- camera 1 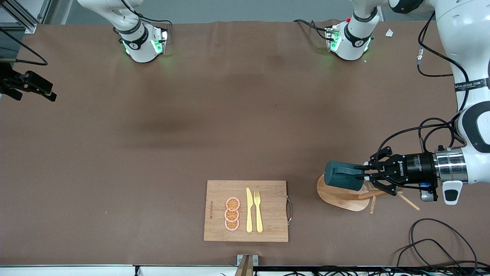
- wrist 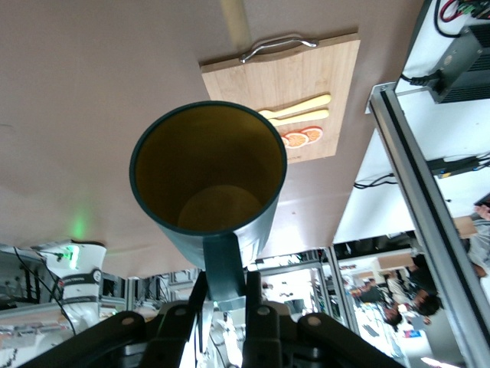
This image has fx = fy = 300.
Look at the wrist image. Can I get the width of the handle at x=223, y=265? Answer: It's about 0.017 meters across.
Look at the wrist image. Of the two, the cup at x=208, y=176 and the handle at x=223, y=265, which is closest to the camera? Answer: Should be the handle.
